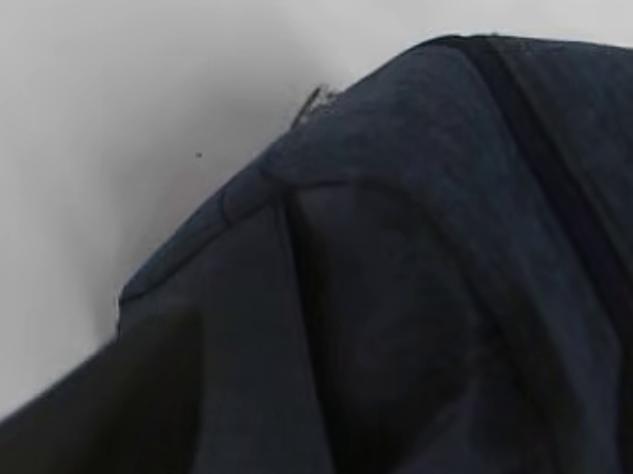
**The fabric at pixel (540, 234) right of the gripper? True or false?**
True

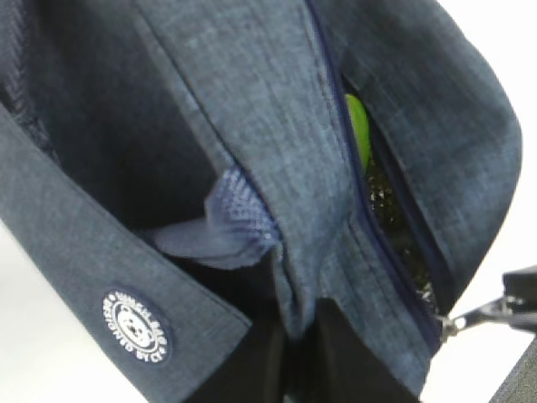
**The zipper at pixel (363, 213) right of the gripper? True or false?**
True

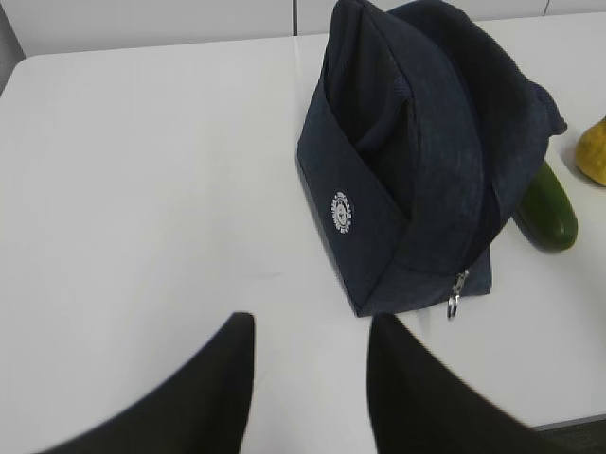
**The small round white emblem right of the gripper? True or false?**
True

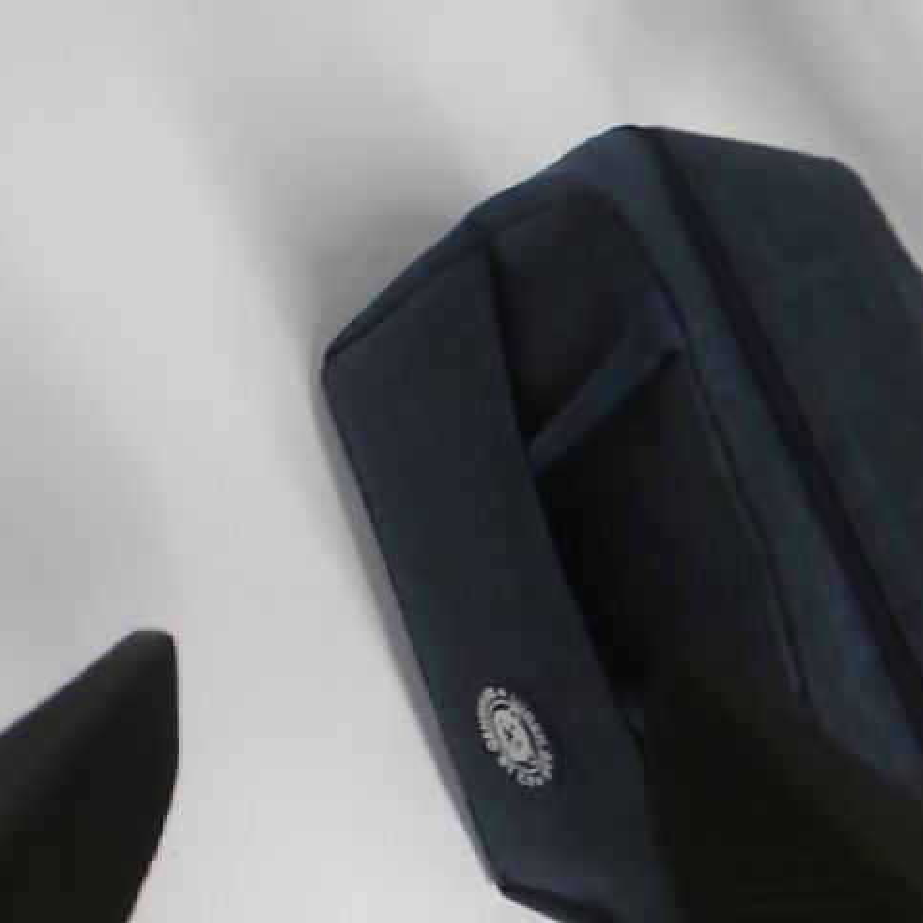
**The round white logo right of the gripper? True or false?**
True

